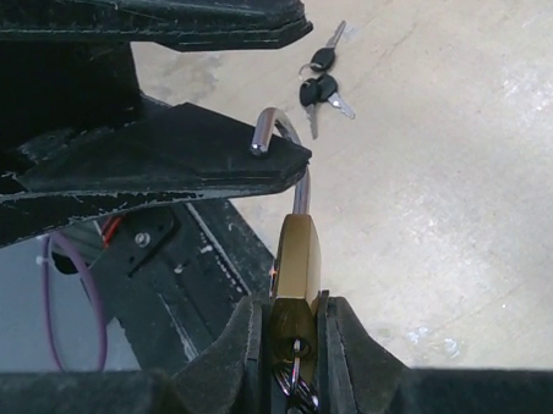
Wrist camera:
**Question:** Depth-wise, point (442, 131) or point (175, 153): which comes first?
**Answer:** Point (175, 153), it seems.

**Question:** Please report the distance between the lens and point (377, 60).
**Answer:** It's 17.2 inches away.

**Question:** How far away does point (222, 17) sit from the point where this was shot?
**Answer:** Its depth is about 4.4 inches.

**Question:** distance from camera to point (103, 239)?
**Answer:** Maybe 20.7 inches.

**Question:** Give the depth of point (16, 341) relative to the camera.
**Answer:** Looks like 21.6 inches.

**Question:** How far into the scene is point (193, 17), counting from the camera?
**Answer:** I'd say 4.4 inches.

